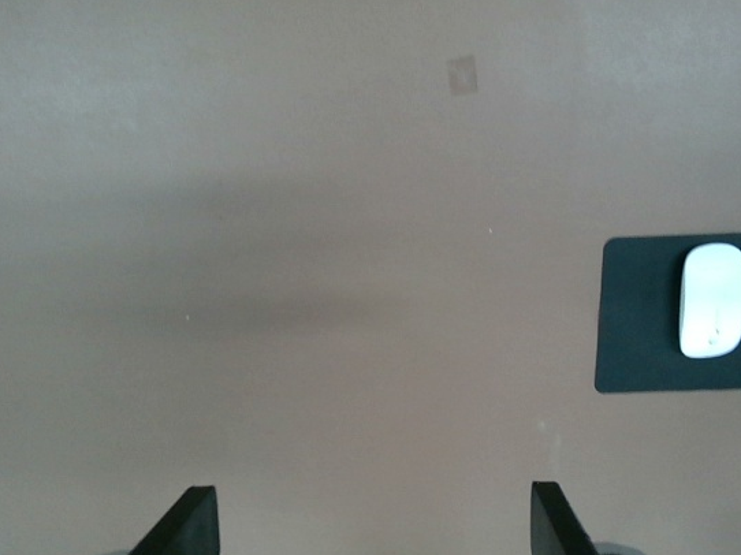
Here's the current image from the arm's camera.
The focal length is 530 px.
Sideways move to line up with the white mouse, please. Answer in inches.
11.2 inches to the right

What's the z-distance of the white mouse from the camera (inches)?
approx. 18.8 inches

